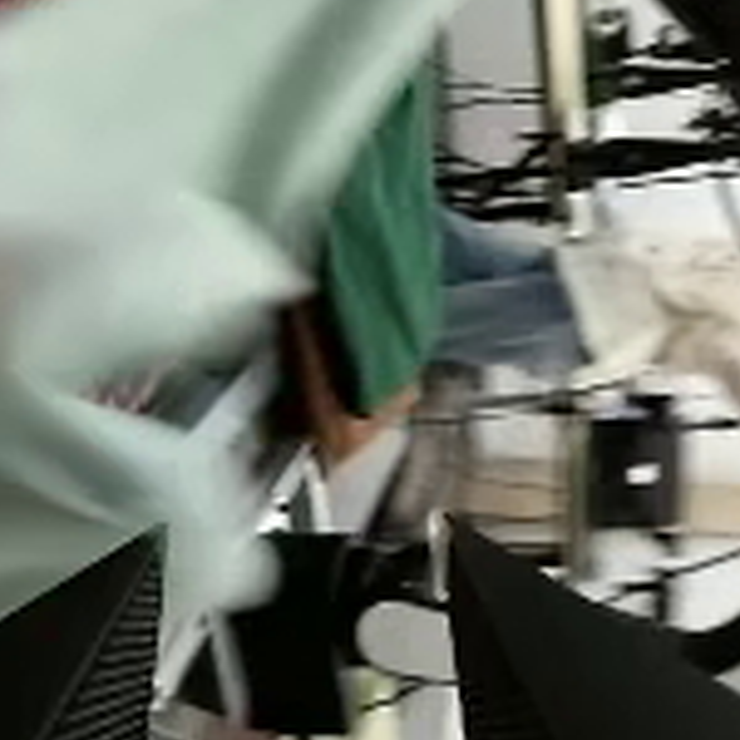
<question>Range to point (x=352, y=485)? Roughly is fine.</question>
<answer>1.1 metres</answer>
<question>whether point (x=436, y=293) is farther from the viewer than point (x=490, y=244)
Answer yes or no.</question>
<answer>no</answer>
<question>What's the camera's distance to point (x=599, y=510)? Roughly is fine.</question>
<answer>3.1 metres</answer>
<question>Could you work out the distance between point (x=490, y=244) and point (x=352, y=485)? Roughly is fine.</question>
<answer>1.3 metres</answer>
